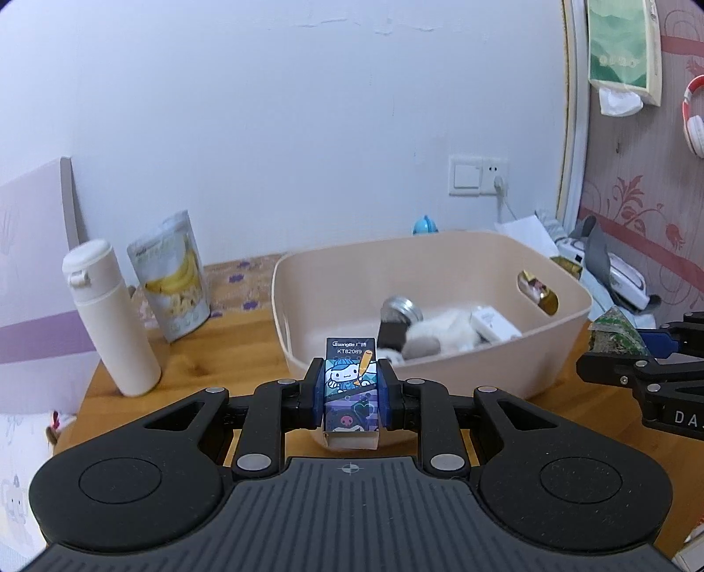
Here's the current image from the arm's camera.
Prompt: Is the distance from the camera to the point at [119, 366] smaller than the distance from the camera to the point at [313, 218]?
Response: yes

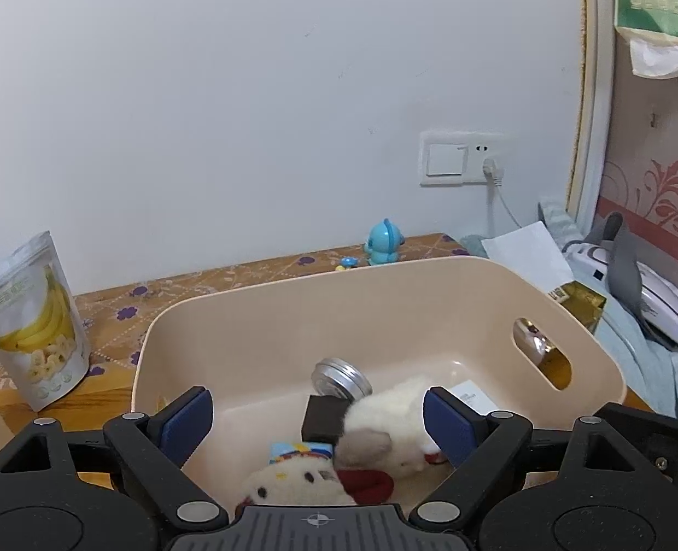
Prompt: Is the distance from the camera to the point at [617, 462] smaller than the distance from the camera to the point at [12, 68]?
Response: yes

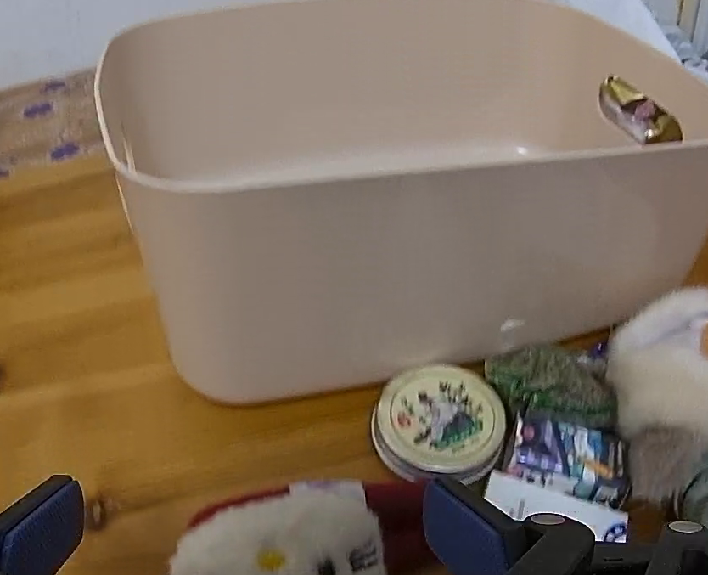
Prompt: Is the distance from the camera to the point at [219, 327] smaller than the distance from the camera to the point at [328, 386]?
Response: yes

